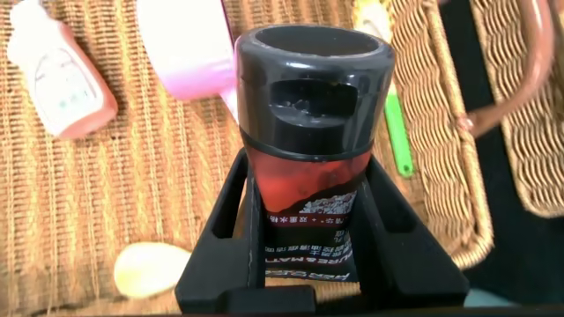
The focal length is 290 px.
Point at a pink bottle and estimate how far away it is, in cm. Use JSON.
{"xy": [62, 75], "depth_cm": 22.4}
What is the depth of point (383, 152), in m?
0.272
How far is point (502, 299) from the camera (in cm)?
26.5
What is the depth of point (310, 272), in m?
0.114
